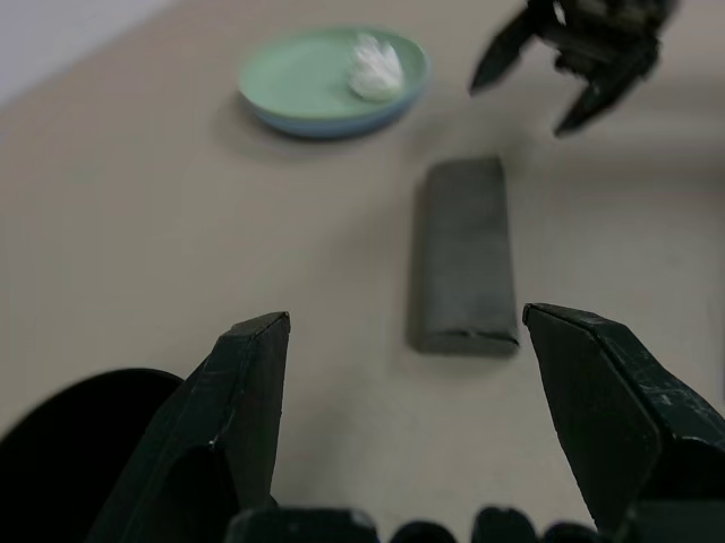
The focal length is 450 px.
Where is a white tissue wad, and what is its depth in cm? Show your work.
Pixel: (374, 68)
Opposite edges: (351, 65), (403, 71)
Apparent span = √((403 - 351)² + (71 - 65)²) = 52 px
Physical span ≈ 5.0 cm
Distance from the camera = focal length · physical span / apparent span = 450 · 5.0 / 52 = 43.3 cm
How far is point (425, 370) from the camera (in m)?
0.261
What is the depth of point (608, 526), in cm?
7.0
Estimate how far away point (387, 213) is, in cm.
33.8
